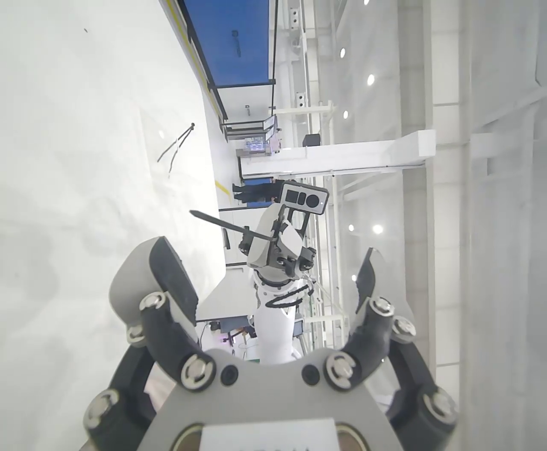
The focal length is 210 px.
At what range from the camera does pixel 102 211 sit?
0.189 meters

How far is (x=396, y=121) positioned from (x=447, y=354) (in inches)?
155.92

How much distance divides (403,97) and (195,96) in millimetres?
4083

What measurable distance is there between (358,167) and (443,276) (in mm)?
2303

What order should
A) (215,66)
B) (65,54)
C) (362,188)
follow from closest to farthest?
(65,54)
(215,66)
(362,188)

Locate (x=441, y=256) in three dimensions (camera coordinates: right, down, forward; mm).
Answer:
(2674, 291, 2957)

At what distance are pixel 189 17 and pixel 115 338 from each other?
2.674m

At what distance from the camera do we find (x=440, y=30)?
261.0 centimetres

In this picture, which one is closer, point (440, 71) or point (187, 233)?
point (187, 233)

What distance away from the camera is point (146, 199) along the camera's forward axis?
26.1cm

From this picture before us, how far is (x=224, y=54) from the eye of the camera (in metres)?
2.147

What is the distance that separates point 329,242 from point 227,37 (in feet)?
14.522

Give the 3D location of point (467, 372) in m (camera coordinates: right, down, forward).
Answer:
(3.099, 2.107, 2.846)

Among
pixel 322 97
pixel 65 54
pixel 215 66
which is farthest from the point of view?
pixel 322 97

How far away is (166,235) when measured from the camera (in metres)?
0.304

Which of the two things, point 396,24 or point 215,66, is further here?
point 396,24

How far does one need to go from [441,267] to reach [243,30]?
402.6 cm

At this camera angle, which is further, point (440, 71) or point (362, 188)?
point (362, 188)

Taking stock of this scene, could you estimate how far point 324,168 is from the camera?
148.49 inches

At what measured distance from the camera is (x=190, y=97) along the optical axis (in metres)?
0.462

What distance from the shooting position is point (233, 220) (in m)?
1.163

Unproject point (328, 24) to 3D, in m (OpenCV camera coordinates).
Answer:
(1.475, -5.337, 4.675)

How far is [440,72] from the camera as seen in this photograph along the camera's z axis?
2.712 meters
